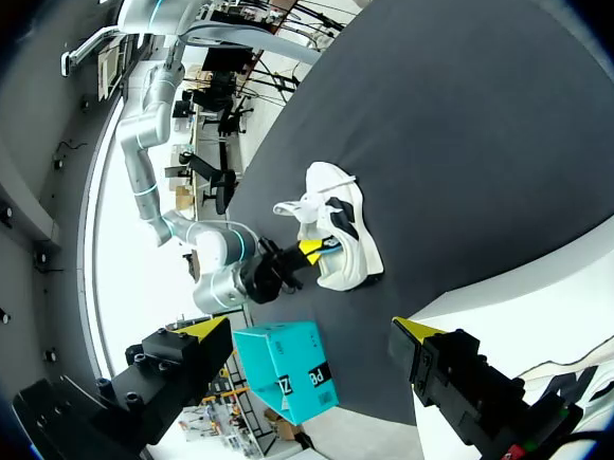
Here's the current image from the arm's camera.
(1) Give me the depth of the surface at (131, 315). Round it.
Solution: Roughly 2.3 m.
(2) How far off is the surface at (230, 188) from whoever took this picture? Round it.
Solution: That's 2.6 m.
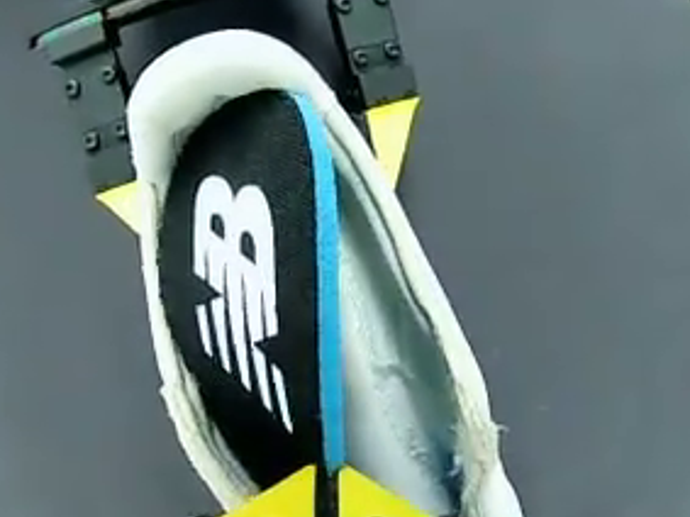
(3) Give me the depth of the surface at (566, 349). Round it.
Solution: Roughly 0.2 m.
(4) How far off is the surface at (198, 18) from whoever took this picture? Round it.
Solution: That's 0.2 m.
